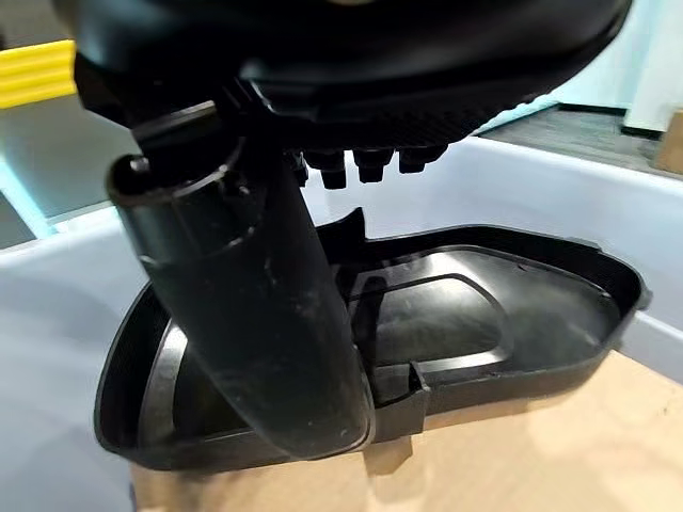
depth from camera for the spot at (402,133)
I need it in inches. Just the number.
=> 2.6
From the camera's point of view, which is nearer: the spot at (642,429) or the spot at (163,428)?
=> spot at (642,429)
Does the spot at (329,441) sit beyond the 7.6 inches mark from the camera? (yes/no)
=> no
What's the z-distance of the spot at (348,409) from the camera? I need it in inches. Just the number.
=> 3.3
